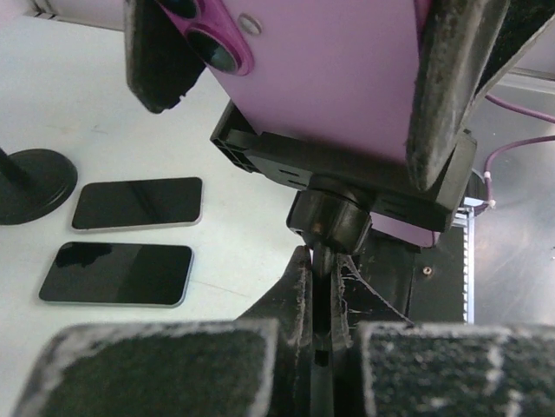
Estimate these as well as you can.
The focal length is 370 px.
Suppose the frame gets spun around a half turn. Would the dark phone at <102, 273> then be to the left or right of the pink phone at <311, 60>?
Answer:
Right
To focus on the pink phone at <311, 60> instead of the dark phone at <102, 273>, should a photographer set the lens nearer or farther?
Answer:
Nearer
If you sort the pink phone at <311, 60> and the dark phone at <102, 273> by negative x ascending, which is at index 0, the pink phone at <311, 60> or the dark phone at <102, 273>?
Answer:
The pink phone
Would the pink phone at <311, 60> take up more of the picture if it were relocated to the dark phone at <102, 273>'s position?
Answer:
No
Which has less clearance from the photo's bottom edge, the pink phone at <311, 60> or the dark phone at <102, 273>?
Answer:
The dark phone
